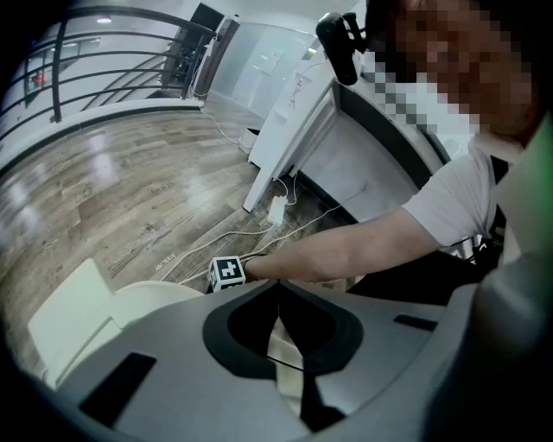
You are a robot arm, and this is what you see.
Give me the depth of the surface at (212, 223). (in cm)
The surface at (212, 223) is at a depth of 55.0 centimetres.
Range to the surface at (255, 114) in cm?
From where the picture was taken, the surface at (255, 114) is about 249.6 centimetres away.
Let me check the distance from the surface at (241, 105) to the surface at (219, 184). (in cm)
The actual distance between the surface at (241, 105) and the surface at (219, 184) is close to 317.8 centimetres.
In this picture, how far from the camera is the surface at (241, 105) in cm?
The camera is separated from the surface at (241, 105) by 256.7 centimetres.
How long would a straight line from the surface at (255, 114) to the surface at (212, 223) be in cm?
Measured in 3D, the distance from the surface at (255, 114) to the surface at (212, 223) is 305.9 centimetres.
